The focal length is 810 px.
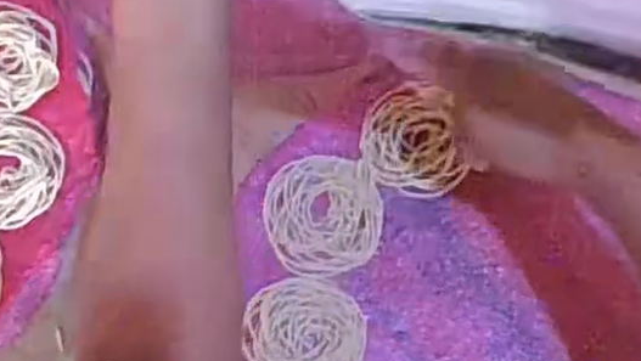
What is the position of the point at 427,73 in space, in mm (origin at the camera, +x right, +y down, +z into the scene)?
(69, -69, 558)

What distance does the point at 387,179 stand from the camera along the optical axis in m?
0.543

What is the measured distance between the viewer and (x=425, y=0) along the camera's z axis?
34.6 cm

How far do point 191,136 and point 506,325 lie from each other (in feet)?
0.818

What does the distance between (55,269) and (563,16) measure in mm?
339

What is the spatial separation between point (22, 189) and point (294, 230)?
0.588 ft

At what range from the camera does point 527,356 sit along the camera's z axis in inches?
20.63

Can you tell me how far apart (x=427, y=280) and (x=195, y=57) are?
223mm

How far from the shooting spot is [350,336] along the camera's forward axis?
51.5 centimetres

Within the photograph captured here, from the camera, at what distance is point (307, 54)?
0.570 metres

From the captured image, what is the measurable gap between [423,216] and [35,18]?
0.953ft

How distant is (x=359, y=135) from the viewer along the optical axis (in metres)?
0.550

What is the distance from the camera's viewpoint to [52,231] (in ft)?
1.687

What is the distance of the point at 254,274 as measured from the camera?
0.517 meters

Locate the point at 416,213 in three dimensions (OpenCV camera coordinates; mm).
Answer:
(62, 22, 539)

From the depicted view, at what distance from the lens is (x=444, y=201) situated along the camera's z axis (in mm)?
542

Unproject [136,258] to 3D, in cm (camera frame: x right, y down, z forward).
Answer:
(-9.2, 3.9, 39.5)
